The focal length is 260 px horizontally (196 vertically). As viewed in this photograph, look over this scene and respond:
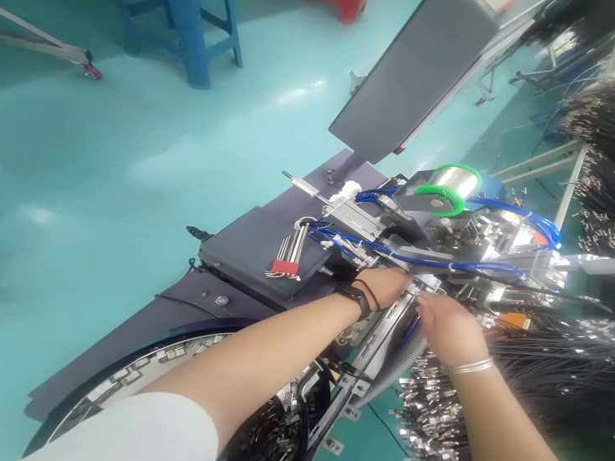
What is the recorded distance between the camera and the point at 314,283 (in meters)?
0.532

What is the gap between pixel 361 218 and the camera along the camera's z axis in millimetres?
447

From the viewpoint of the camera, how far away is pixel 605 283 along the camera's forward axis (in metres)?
0.595

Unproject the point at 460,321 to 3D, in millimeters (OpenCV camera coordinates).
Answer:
(180, 142, 285)

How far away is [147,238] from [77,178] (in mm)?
400

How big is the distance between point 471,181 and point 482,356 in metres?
0.276

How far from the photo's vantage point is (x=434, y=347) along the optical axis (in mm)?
295

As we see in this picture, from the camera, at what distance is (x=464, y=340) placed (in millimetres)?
280

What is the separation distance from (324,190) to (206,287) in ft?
1.308

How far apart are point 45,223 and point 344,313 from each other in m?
1.423

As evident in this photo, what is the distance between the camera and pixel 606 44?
164.9 cm

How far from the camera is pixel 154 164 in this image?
1252 millimetres

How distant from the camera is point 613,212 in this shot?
2.421 ft

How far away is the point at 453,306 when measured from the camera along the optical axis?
30.2 cm

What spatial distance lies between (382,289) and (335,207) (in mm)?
189

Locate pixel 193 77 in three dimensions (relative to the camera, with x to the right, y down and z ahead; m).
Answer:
(-0.511, -0.946, 1.290)

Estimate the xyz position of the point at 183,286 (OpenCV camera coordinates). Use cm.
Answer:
(-26.5, 16.3, 63.8)

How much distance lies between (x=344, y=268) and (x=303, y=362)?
31.6cm
